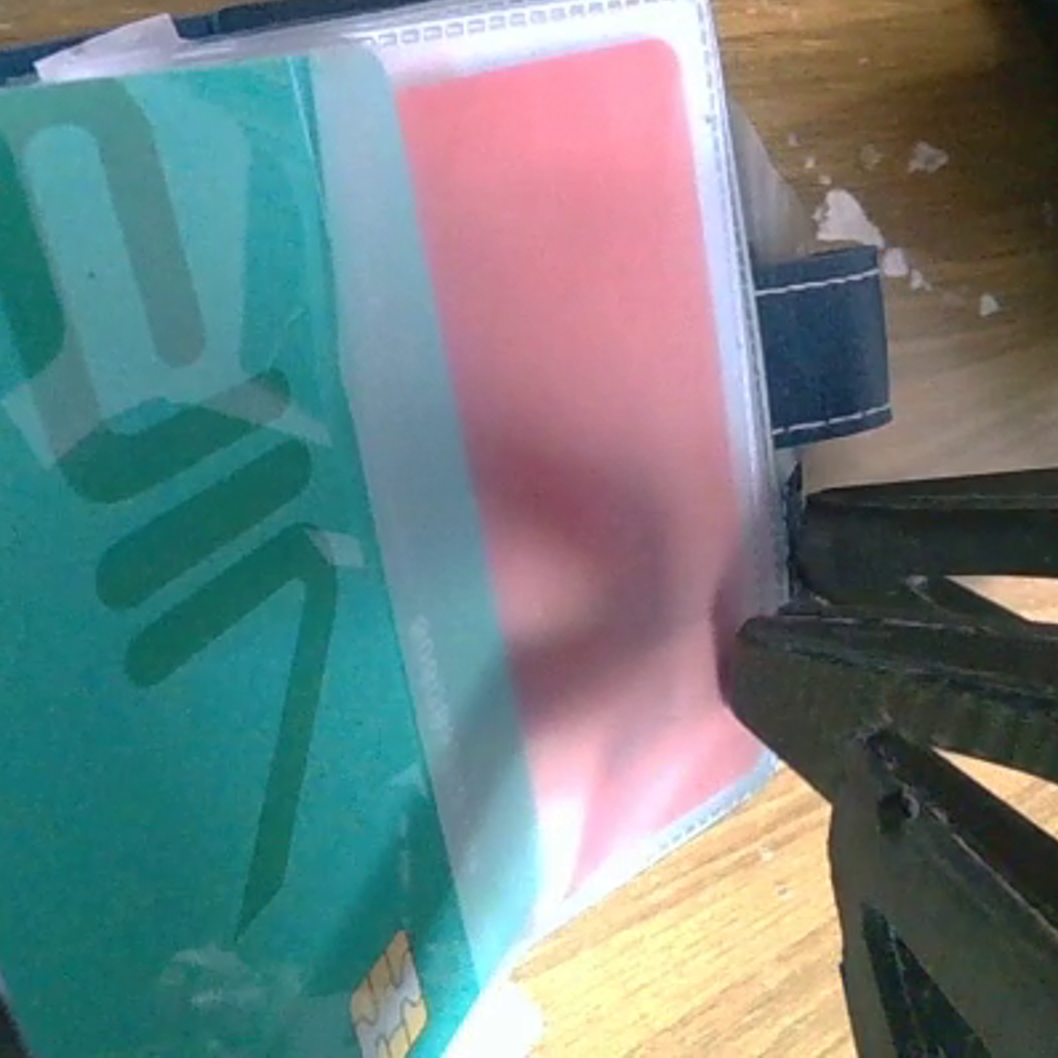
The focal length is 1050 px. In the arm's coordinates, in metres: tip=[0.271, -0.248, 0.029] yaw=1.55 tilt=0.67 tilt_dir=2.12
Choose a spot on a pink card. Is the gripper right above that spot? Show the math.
Pink card: at (555, 163)
Where the gripper would land: (504, 790)
Offset right in the image ≈ 0.006 m
Offset up in the image ≈ 0.057 m
Image right, in the arm's axes = (cos(yaw), sin(yaw)) = (cos(1.55), sin(1.55)) = (0.021, 1.000)
Image up, in the arm's axes = (-sin(yaw), cos(yaw)) = (-1.000, 0.021)
Move = offset right × image right + offset up × image up = 0.006 × (0.021, 1.000) + 0.057 × (-1.000, 0.021) = (-0.057, 0.007) m
Target = tip + move = (0.271, -0.248) + (-0.057, 0.007) = (0.214, -0.241) m
Length of the move = √((-0.057)² + 0.007²) = 0.057 m
Lined up (within 0.02 m)? 0.057 ≥ 0.02, so no
